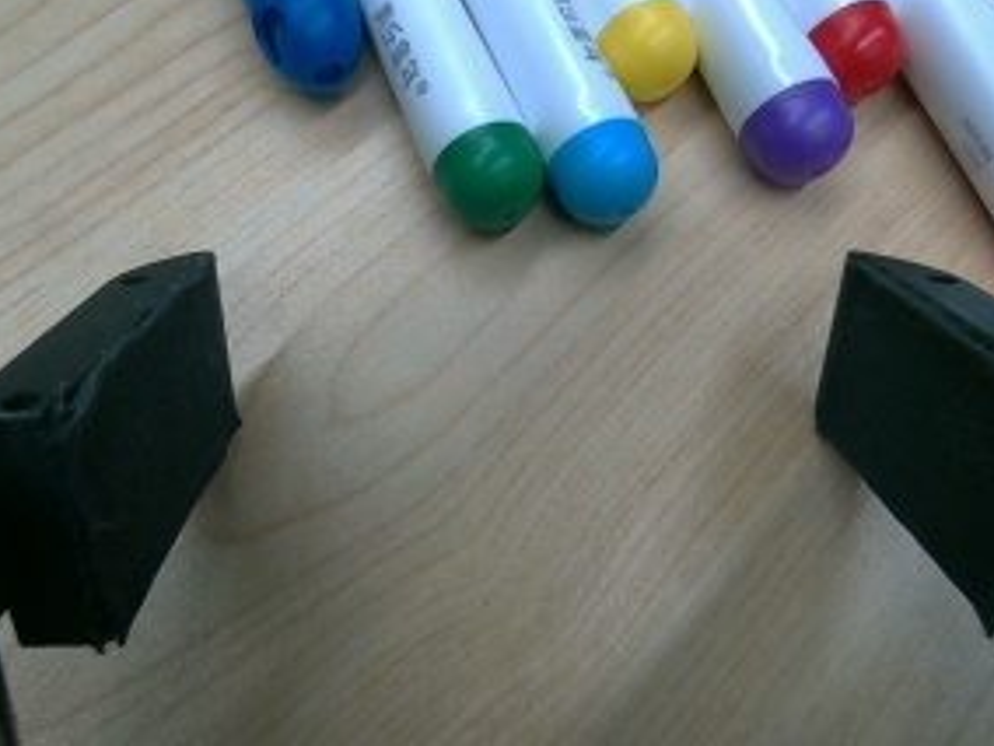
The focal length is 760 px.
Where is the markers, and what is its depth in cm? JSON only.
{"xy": [575, 64], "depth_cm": 10.7}
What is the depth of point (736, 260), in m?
0.111
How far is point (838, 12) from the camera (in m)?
0.113
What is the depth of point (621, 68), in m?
0.113
